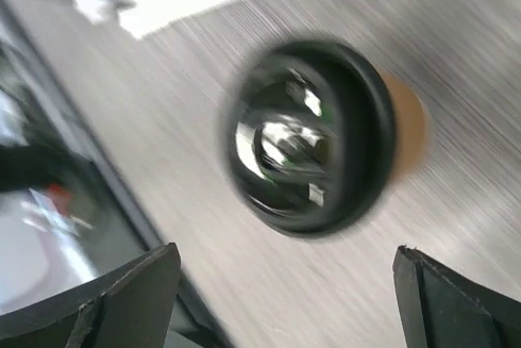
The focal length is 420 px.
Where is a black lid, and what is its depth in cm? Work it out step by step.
Location: (309, 138)
Edge pixels: (311, 42), (311, 236)
Size in the image = 236 - 42 = 194 px
True size ≈ 8.0 cm
Distance = focal length * true size / size in the image = 420 * 8.0 / 194 = 17.3 cm
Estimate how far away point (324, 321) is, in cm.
31.2
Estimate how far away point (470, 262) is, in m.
0.241
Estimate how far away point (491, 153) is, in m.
0.224
